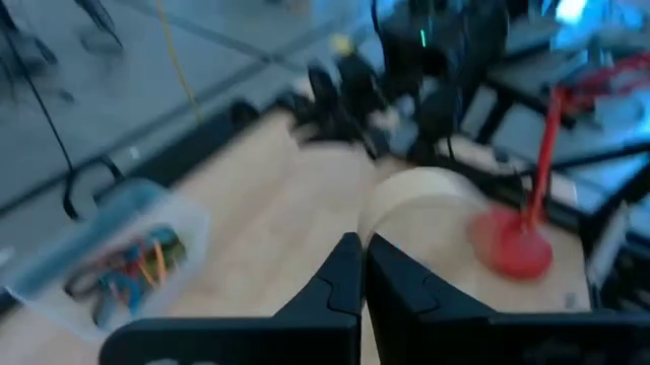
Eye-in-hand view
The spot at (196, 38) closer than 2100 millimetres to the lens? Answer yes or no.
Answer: no
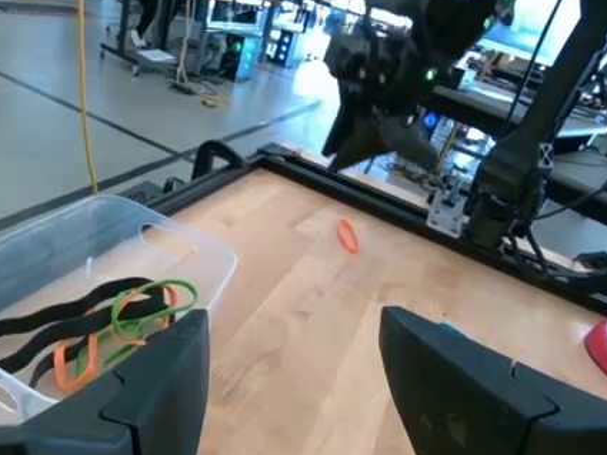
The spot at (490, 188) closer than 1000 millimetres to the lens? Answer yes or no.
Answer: yes
